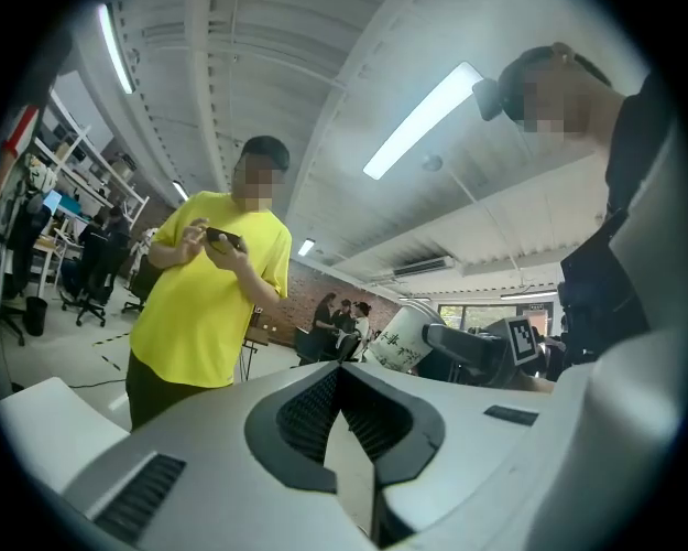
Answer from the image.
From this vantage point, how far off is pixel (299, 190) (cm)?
about 221 cm
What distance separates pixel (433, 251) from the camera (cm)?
about 311 cm
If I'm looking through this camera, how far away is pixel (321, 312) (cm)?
about 268 cm
